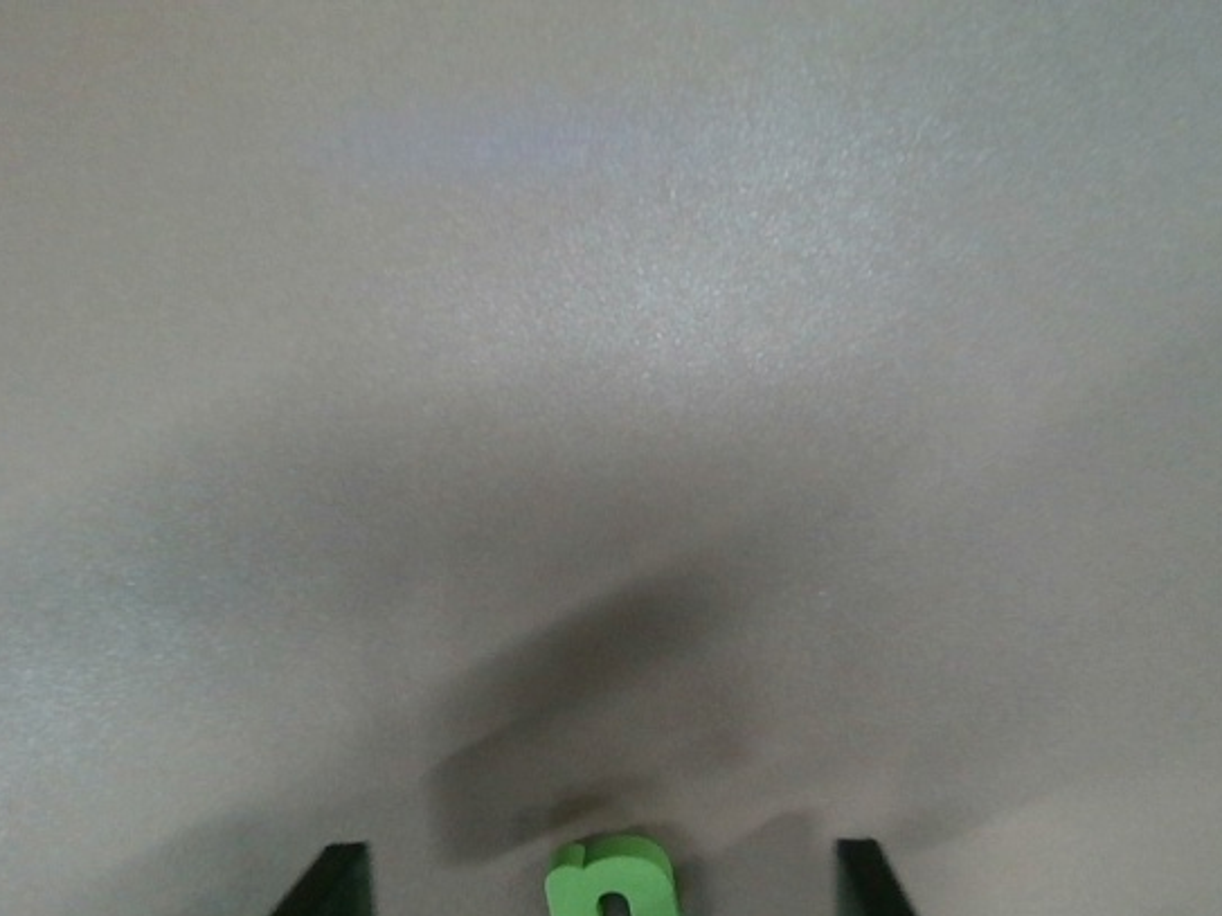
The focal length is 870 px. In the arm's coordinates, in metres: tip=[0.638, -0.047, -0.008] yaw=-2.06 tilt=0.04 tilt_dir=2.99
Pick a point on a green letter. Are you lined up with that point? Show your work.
Green letter: at (629, 867)
Spot straight below the gripper: (605, 860)
Offset right in the image ≈ 0.004 m
Offset up in the image ≈ 0.002 m
Image right, in the arm's axes = (cos(yaw), sin(yaw)) = (cos(-2.06), sin(-2.06)) = (-0.470, -0.883)
Image up, in the arm's axes = (-sin(yaw), cos(yaw)) = (0.883, -0.470)
Move = offset right × image right + offset up × image up = 0.004 × (-0.470, -0.883) + 0.002 × (0.883, -0.470) = (0.000, -0.004) m
Goal = tip + move = (0.638, -0.047) + (0.000, -0.004) = (0.638, -0.051) m
Distance to move = √(0.000² + (-0.004)²) = 0.004 m
Lined up (within 0.02 m)? 0.004 < 0.02, so yes
